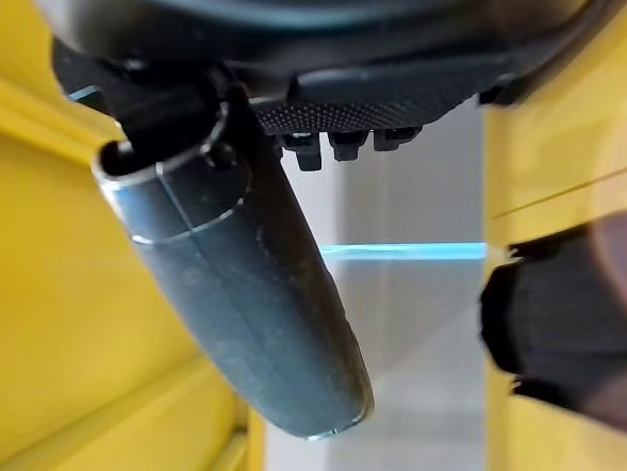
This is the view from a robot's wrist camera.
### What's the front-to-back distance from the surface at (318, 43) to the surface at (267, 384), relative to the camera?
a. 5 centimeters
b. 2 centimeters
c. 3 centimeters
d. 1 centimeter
c

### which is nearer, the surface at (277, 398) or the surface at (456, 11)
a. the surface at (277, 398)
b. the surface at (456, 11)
b

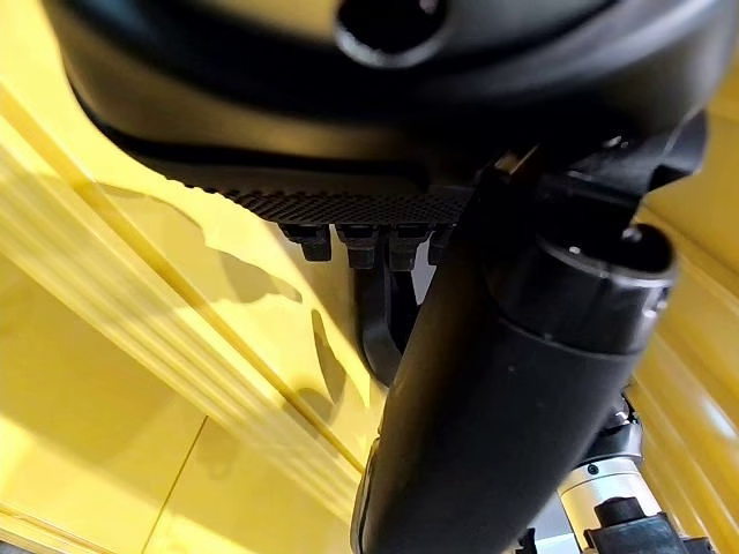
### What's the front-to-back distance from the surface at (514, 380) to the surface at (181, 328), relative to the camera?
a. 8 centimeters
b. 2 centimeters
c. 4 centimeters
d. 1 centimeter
a

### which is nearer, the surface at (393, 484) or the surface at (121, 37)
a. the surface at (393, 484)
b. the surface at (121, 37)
b

